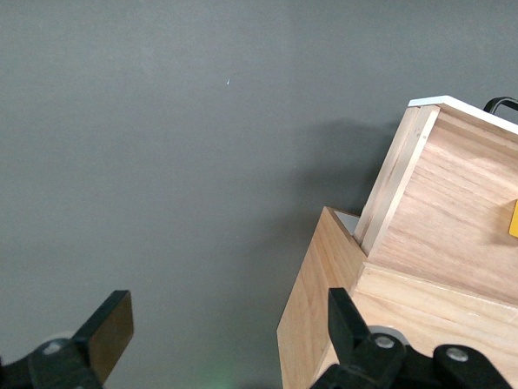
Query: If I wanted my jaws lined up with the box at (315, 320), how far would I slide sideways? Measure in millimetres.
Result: For the box at (315, 320): 94 mm right.
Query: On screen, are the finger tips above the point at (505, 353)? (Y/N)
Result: Y.
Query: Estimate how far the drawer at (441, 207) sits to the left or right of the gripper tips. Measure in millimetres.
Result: Estimate: 261 mm right.
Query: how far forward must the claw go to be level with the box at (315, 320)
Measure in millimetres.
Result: About 272 mm, forward only.
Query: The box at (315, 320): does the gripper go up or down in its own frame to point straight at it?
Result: It's down.
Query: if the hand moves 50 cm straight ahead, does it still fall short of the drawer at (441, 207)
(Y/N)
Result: N.
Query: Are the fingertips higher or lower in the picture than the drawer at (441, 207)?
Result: In the picture, the fingertips appear lower than the drawer at (441, 207).
